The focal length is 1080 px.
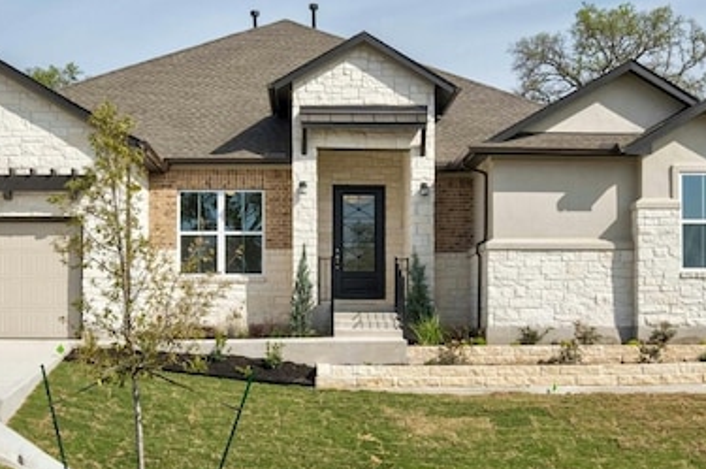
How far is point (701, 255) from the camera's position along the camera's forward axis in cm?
2059

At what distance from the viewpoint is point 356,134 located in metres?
20.7

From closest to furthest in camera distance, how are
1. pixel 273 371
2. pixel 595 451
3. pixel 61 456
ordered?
pixel 61 456 < pixel 595 451 < pixel 273 371

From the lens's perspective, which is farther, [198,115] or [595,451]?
[198,115]

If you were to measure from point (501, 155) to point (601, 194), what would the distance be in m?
2.10

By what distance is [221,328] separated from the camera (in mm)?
20895

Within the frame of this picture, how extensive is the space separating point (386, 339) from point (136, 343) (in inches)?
340

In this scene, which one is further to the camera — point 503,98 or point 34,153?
point 503,98

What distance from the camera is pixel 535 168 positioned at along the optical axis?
20654mm

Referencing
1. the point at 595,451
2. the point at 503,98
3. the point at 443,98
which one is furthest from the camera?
the point at 503,98

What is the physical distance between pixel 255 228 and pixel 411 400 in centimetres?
565

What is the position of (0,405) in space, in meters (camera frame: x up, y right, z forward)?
(-2.19, -4.49, 13.51)

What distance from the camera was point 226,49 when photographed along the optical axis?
89.2 ft

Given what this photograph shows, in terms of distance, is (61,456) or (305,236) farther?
(305,236)

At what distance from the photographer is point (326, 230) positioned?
22228 millimetres

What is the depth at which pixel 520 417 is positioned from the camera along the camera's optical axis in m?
16.4

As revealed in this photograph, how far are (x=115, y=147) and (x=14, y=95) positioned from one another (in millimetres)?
10057

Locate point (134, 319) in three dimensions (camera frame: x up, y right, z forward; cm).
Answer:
(-90, -232, 1134)

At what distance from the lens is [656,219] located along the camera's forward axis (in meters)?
20.4

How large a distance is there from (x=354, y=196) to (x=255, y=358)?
5.03m

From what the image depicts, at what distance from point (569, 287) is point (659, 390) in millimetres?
2780

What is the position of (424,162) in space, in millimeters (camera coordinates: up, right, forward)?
(1391, 1379, 21001)

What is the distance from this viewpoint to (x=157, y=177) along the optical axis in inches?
834
